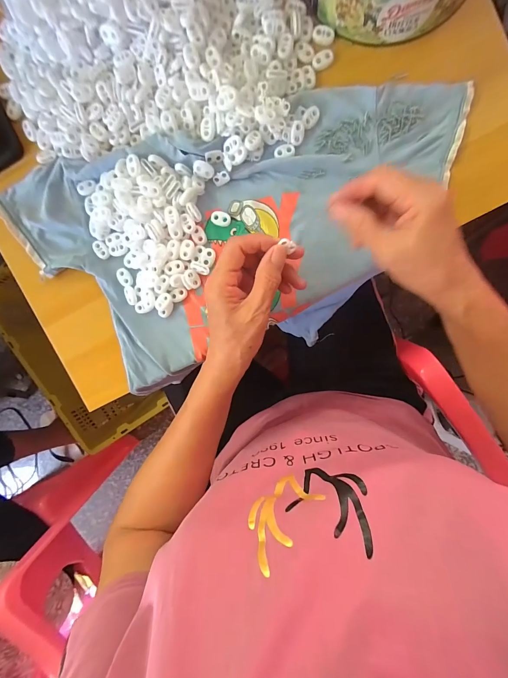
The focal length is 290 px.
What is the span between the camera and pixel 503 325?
0.821 ft

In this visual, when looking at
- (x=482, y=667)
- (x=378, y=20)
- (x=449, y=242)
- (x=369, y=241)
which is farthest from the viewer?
(x=378, y=20)

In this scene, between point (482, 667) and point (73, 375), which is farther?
point (73, 375)

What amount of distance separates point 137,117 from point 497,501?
1.495ft

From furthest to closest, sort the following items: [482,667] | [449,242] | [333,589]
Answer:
[449,242] → [333,589] → [482,667]

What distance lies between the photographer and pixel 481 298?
0.237m

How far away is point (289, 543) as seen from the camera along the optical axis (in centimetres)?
17.5

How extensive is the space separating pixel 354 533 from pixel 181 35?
458 millimetres

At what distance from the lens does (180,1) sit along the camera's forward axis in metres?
0.283

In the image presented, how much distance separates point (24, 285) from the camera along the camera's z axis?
359mm

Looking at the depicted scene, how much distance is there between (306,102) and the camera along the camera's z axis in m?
0.311

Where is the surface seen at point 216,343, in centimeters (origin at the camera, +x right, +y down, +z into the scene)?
(-3.6, 0.4, 28.0)

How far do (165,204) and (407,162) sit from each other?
264 mm

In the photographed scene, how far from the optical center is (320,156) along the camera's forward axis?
0.318m

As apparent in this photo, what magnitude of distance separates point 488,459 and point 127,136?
1.921 ft

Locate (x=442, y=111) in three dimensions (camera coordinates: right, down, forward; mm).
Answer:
(196, -236, 304)

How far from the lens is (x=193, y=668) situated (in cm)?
14.3

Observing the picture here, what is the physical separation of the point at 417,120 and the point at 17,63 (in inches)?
17.05

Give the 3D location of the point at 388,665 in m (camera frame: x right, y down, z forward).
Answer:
(0.058, 0.140, 0.126)

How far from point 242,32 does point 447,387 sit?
475 millimetres

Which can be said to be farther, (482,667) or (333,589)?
(333,589)

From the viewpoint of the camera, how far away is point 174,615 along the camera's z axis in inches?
6.44

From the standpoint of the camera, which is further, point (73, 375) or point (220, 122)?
point (73, 375)
